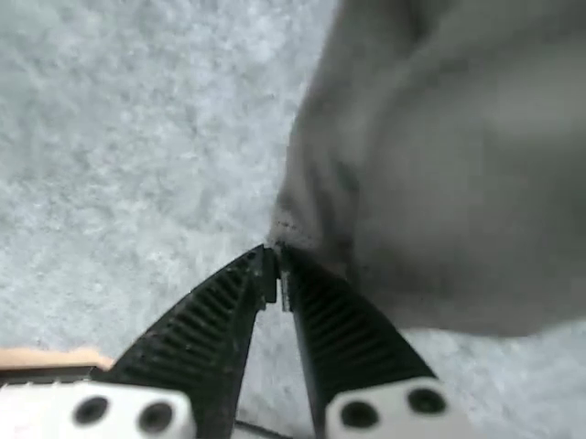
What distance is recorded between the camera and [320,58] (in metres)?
0.093

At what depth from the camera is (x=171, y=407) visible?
0.075 m

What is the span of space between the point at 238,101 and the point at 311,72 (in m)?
0.019

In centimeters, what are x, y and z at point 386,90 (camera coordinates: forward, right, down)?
(9.5, 2.2, -2.8)

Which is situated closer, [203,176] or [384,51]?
[384,51]

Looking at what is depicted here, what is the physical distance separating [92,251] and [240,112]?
0.073 meters

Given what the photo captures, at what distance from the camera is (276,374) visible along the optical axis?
0.161 metres

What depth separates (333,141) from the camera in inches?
4.07

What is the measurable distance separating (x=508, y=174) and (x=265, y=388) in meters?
0.121

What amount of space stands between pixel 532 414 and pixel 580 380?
25 millimetres

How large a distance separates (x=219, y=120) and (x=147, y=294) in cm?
7.2

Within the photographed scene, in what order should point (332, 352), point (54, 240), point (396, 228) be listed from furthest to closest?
point (54, 240)
point (396, 228)
point (332, 352)

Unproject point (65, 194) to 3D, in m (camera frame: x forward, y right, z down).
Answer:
(0.125, -0.067, -0.006)

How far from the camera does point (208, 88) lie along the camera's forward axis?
10.0cm

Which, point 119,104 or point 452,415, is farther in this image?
point 119,104

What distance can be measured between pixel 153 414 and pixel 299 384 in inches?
3.87

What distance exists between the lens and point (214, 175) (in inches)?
4.49

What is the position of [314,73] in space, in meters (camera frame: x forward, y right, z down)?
(0.095, 0.006, -0.032)

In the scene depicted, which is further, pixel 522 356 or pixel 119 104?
pixel 522 356

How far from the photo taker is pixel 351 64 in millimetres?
93

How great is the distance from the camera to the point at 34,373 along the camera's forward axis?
0.184m

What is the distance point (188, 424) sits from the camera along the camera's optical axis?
0.072 meters

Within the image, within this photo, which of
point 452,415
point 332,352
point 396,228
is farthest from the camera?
point 396,228
